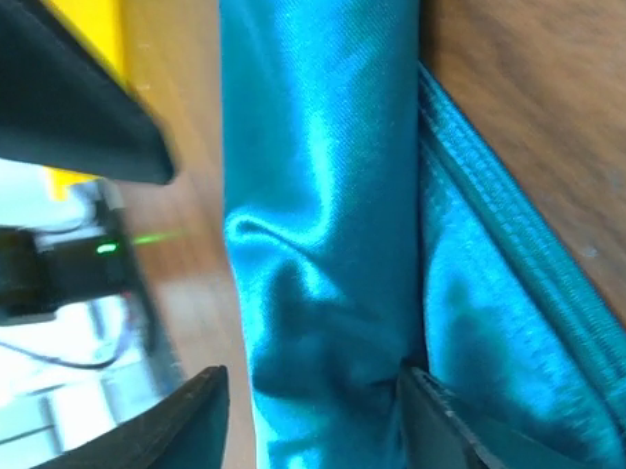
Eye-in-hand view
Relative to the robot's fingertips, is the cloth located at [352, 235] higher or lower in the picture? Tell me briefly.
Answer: The cloth located at [352, 235] is higher in the picture.
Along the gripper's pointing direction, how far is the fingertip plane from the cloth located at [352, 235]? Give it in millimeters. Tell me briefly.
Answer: About 13 mm, forward only.
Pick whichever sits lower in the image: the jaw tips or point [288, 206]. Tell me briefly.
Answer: The jaw tips are lower in the image.
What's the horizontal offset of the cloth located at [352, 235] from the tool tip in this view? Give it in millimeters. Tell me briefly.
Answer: Approximately 9 mm to the right.
